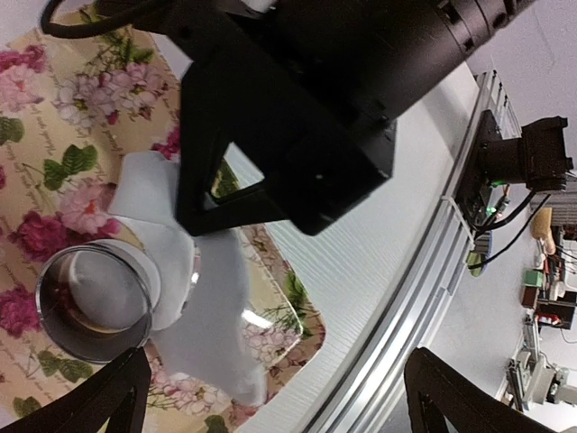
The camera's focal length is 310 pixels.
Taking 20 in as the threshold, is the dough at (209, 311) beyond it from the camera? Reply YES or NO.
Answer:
NO
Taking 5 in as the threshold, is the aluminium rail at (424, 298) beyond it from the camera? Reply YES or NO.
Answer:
YES
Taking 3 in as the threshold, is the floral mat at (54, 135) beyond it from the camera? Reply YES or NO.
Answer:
YES
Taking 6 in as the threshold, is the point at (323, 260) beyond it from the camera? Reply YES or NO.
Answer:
YES
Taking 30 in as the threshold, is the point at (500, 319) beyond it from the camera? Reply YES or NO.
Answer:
NO
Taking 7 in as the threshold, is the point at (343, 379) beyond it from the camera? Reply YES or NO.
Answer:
YES
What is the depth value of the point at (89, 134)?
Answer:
6.1 in
